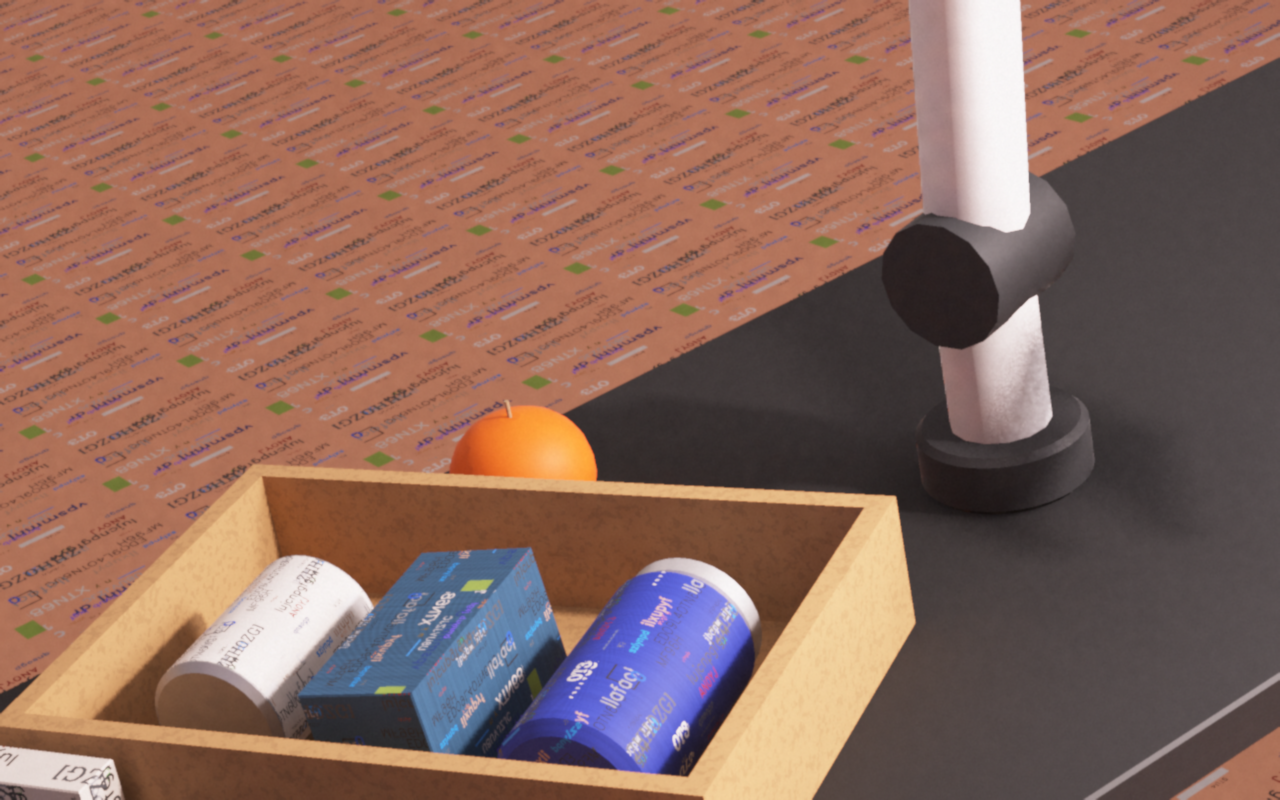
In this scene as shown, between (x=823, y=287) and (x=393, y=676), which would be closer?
(x=393, y=676)

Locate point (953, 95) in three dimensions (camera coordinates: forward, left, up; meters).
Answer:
(1.475, -0.160, 0.155)

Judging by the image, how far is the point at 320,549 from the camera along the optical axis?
160.7 centimetres

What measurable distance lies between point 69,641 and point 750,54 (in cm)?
163.8

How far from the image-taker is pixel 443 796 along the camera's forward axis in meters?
1.308

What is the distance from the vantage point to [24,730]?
4.590ft

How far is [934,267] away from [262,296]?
234.7 centimetres

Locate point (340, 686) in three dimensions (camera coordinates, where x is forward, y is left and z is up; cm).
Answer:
(136.3, 14.1, -13.5)

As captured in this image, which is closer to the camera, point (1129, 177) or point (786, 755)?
point (786, 755)

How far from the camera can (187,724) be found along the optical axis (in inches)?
56.76

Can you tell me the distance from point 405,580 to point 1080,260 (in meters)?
0.586

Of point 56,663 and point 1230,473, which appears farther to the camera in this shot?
point 1230,473

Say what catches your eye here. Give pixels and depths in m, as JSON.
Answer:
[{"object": "can", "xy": [264, 652], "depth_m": 1.433}, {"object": "jar", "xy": [646, 676], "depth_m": 1.340}]

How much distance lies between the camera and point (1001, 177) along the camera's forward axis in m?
1.498

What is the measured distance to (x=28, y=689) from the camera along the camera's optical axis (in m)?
1.432

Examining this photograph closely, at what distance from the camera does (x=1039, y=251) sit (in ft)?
5.012

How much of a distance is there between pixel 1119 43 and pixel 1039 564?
2.635 meters

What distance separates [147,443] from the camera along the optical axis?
3.435 metres
